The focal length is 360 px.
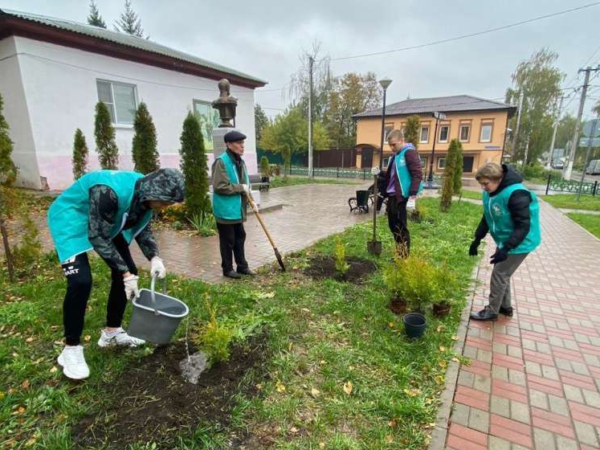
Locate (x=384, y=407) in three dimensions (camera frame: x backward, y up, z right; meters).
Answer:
(-2.38, -1.24, 0.57)

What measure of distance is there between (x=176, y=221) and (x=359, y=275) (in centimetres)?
477

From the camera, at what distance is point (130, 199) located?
2.38 m

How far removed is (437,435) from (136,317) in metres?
2.05

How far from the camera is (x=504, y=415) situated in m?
2.43

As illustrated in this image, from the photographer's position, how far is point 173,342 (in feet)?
9.54

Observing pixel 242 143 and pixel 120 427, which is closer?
pixel 120 427

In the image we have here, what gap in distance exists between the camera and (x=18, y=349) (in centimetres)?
277

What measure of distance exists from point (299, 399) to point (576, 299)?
13.3 ft

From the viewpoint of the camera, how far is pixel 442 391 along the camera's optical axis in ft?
8.57

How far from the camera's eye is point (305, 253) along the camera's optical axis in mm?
5863

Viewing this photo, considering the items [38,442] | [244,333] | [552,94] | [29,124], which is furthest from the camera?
[552,94]

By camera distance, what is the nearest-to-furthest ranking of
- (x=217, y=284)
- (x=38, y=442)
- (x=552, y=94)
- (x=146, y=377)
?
(x=38, y=442)
(x=146, y=377)
(x=217, y=284)
(x=552, y=94)

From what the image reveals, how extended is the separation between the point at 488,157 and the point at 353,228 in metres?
29.3

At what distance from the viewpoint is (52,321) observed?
10.6 feet

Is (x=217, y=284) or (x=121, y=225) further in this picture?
(x=217, y=284)

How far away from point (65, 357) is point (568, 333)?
4494 millimetres

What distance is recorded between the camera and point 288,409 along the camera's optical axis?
91.2 inches

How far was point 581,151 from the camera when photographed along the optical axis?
212 feet

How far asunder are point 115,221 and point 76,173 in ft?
28.8

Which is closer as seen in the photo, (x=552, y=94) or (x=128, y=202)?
(x=128, y=202)

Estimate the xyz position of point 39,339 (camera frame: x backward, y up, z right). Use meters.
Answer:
(-2.96, -0.99, -2.25)

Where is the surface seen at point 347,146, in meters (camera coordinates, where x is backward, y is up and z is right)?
(-44.74, 9.39, 5.65)
